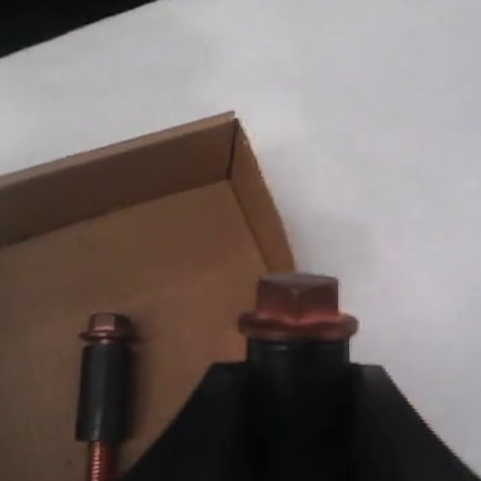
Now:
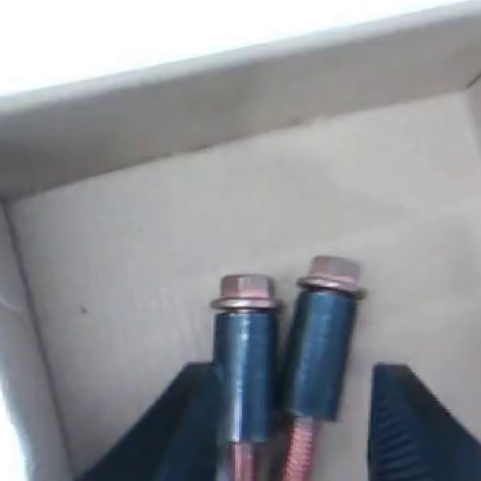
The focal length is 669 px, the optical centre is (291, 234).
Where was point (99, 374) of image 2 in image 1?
out of view
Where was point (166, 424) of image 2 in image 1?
on the gripper
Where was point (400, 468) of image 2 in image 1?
on the gripper
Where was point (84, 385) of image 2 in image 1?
out of view
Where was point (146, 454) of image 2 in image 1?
on the gripper
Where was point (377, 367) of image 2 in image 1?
on the gripper
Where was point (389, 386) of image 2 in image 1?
on the gripper
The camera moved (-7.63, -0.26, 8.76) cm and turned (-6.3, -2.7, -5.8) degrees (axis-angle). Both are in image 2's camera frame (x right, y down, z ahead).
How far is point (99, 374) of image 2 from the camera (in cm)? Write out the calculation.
Match in image 1: out of view, so can't triangulate
Estimated depth ~ 17.0 cm
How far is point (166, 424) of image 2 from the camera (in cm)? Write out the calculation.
Match in image 1: it moves with the camera, so can't triangulate
Estimated depth ~ 9.2 cm
